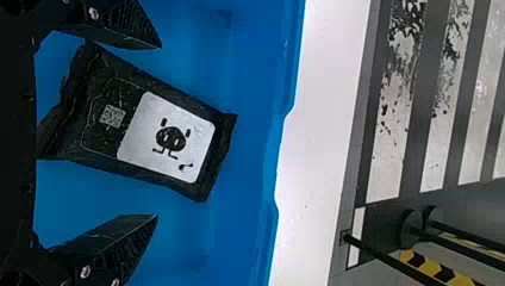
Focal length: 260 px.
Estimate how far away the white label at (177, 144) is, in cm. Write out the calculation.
Physical size: about 6.5 cm
Endpoints: (129, 124), (205, 157)
Apparent size = sqrt((205 - 129)^2 + (157 - 124)^2) = 83 px
Distance from the camera = focal length * physical size / apparent size = 260 * 6.5 / 83 = 20.4 cm
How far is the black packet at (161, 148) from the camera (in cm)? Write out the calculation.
Physical size: about 12.9 cm
Endpoints: (61, 97), (216, 176)
Apparent size = sqrt((216 - 61)^2 + (176 - 97)^2) = 174 px
Distance from the camera = focal length * physical size / apparent size = 260 * 12.9 / 174 = 19.3 cm
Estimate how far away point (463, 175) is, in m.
2.554
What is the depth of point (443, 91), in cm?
208.7
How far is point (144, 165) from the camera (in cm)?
19.6
